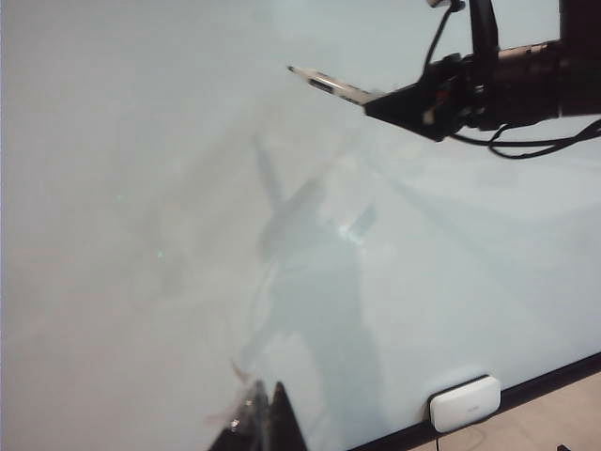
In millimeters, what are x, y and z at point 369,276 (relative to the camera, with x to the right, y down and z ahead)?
(87, 71, 604)

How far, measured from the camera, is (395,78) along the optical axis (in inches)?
21.43

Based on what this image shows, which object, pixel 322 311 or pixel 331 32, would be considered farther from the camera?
pixel 322 311

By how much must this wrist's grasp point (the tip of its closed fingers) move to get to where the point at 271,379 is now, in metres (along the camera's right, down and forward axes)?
(-0.042, 0.174, 0.499)

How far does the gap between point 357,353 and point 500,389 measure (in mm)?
303

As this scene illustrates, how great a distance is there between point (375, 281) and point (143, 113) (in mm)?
370

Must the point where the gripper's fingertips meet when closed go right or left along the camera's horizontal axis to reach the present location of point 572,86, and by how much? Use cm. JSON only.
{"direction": "right", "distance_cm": 18.8}

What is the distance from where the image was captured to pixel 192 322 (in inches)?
21.14

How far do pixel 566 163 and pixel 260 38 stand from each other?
1.667ft

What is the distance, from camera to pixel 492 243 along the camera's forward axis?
66.2cm

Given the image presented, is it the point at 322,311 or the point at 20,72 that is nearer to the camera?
the point at 20,72

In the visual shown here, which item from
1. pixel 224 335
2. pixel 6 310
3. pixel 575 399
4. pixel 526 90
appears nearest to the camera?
pixel 526 90

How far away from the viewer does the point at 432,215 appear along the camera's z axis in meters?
0.61

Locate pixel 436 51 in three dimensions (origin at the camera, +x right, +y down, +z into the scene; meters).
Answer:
(0.165, -0.227, 0.554)

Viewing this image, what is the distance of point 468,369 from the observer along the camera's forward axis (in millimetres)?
710

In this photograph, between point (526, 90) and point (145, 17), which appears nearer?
point (526, 90)

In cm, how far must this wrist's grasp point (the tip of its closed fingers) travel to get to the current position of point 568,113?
30.8

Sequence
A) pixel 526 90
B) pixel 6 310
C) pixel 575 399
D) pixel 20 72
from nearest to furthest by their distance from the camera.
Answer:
pixel 526 90, pixel 20 72, pixel 6 310, pixel 575 399

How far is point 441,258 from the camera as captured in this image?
63.8 cm

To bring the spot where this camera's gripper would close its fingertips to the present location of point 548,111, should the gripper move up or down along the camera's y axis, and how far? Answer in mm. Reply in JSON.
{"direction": "up", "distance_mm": 120}

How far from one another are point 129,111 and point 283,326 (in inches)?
12.86

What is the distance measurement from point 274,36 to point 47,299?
1.275 ft

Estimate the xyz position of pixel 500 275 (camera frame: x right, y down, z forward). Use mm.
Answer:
(305, 78, 682)

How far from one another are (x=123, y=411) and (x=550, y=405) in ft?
5.23

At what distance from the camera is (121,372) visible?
1.718ft

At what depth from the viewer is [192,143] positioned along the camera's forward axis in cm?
48.4

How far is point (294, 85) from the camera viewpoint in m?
0.51
